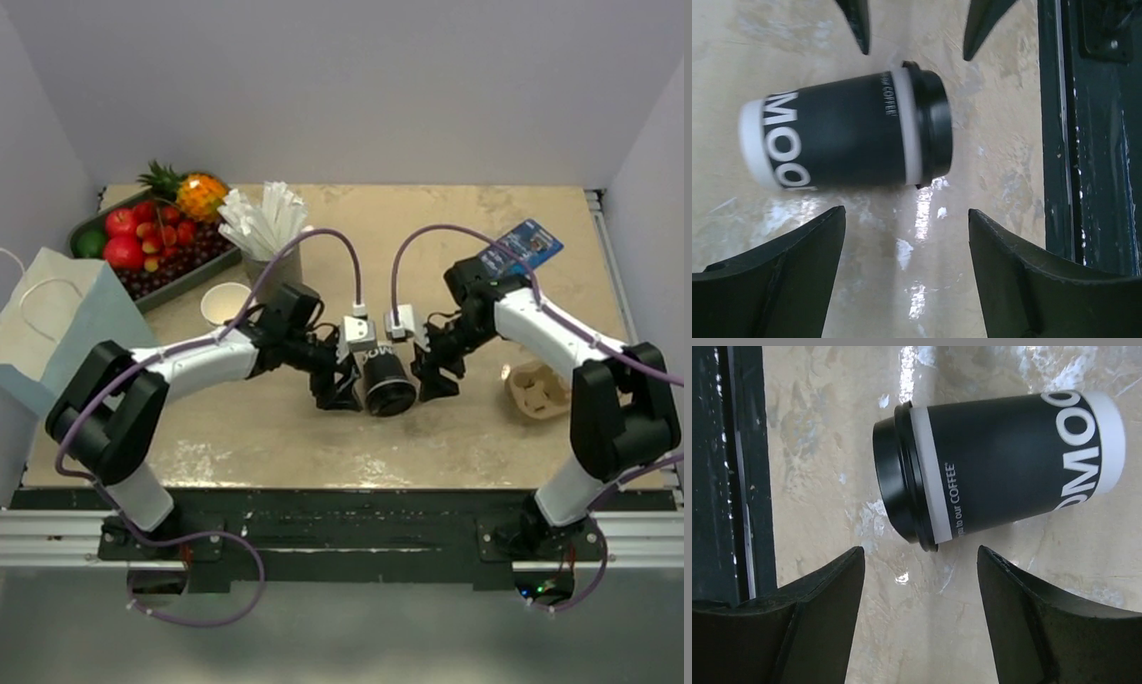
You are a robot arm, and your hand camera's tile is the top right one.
In gripper-forward terms, how far away is the dark table rail at x=1090, y=133 from the tips? Answer in cm. A rough figure will do. Reply in plain English. Answer: 15 cm along the approach axis.
How should I move, left or right, to get my gripper in line with the dark table rail at x=1090, y=133? Reply in plain English. Answer: Right!
